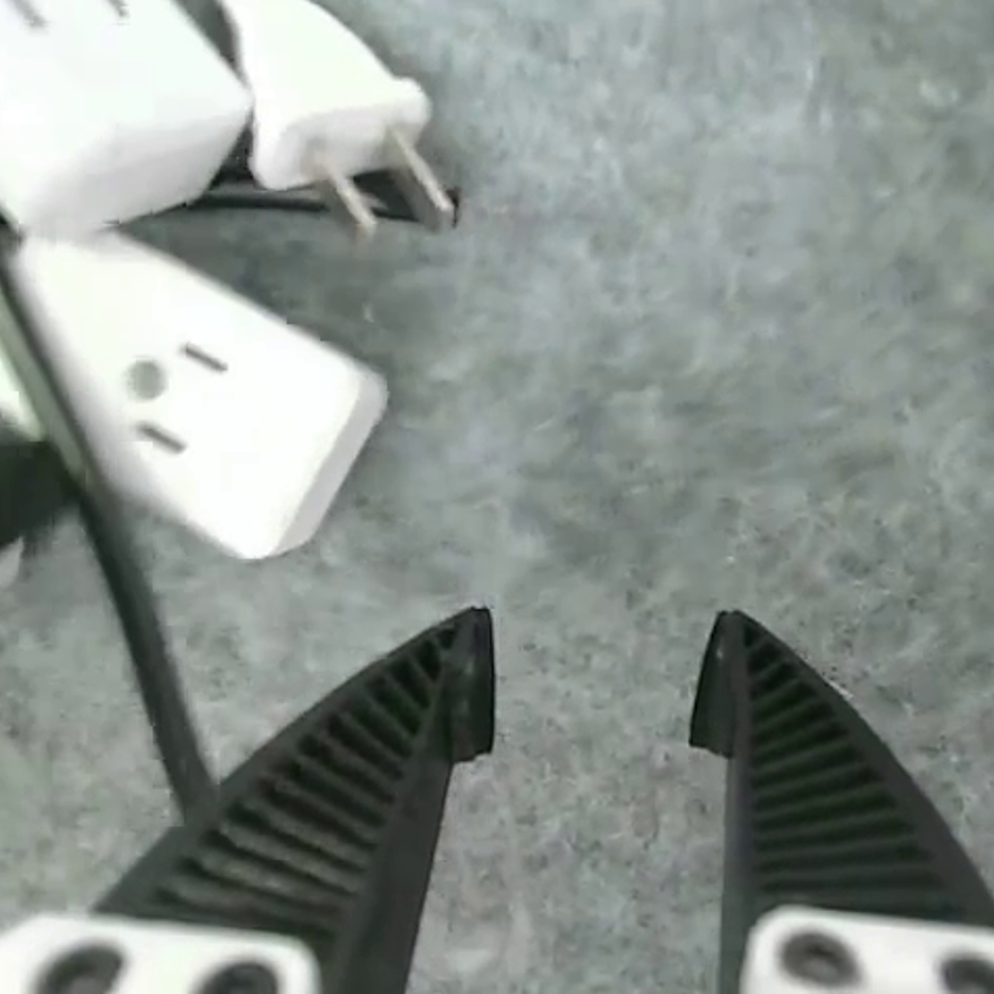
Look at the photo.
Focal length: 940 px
Q1. gripper aperture needed for the white plug at pixel [227, 419]? Tell me briefly.
A1. I'd say 1.2 in.

Q2. Checking: how far is the white plug at pixel [227, 419] from my camera right now? Tell me briefly.
A2. The depth is 4.7 in.

Q3. Please tell me how long the white plug at pixel [227, 419] is. Tell me briefly.
A3. Looks like 1.8 in.

